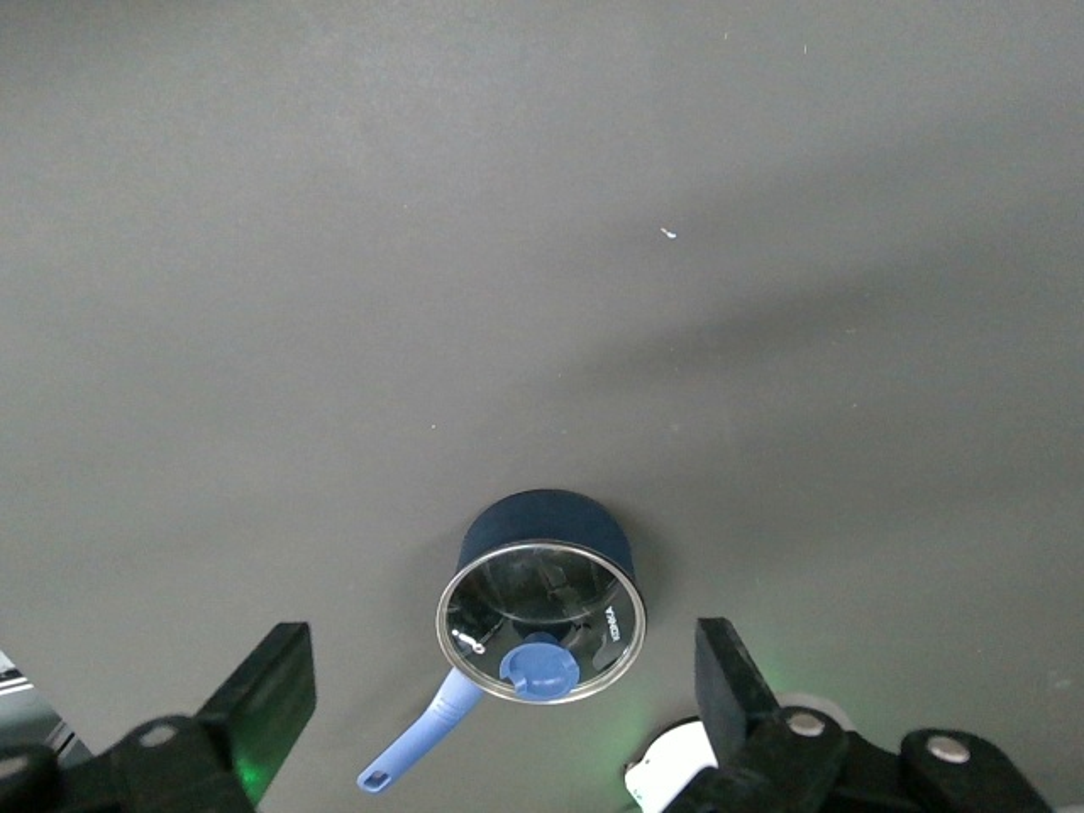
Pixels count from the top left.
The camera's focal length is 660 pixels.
[INFO] the lid at (539, 619) span across: 17 centimeters
